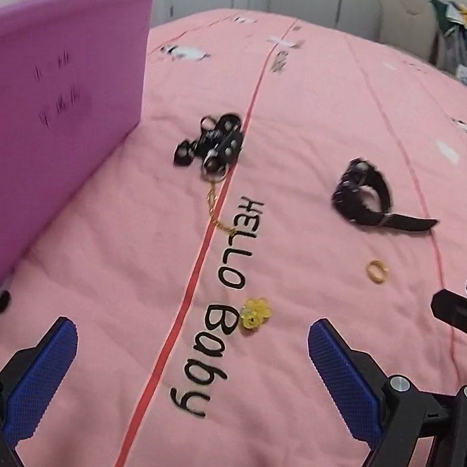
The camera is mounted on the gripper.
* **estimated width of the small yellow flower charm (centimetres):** 2.2
